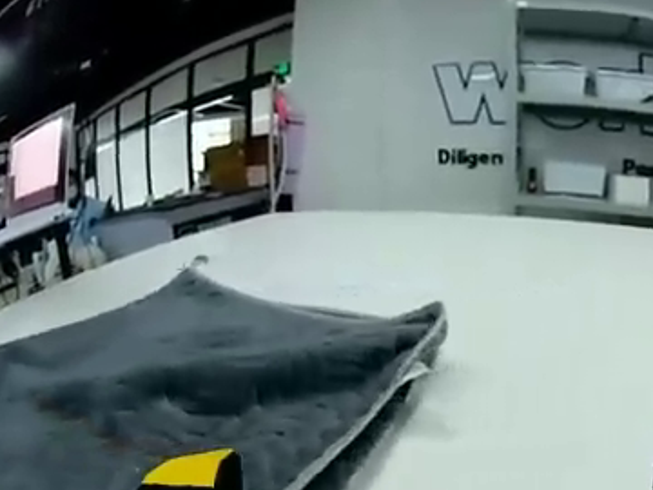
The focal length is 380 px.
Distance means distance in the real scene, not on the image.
Give an estimate of the distance between the point at x=648, y=155 and the point at x=390, y=360.
=> ~2.62 m
How far away does the point at x=648, y=155 sit from the point where this was shot?
=> ~1.80 m
how far away is the point at x=254, y=111 from the camera in this shot
=> ~3.81 m
Which is closest to the camera between the point at x=390, y=360 and the point at x=282, y=244?
=> the point at x=390, y=360
Measure the straight-line distance from the point at x=336, y=75 to the point at x=254, y=111.
=> ~1.39 m
Estimate depth: the point at x=336, y=75.
=> ~2.69 m
